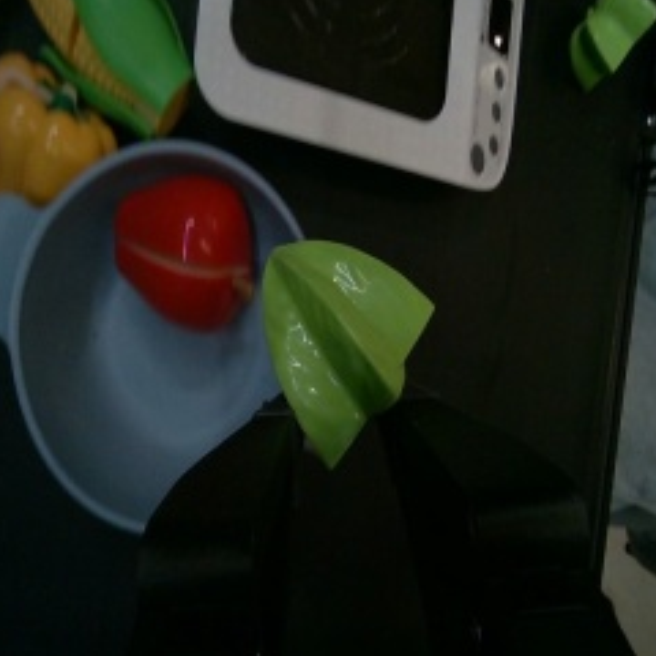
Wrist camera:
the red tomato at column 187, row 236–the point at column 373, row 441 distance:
154 millimeters
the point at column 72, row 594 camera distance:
240 millimeters
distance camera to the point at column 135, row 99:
211 millimeters
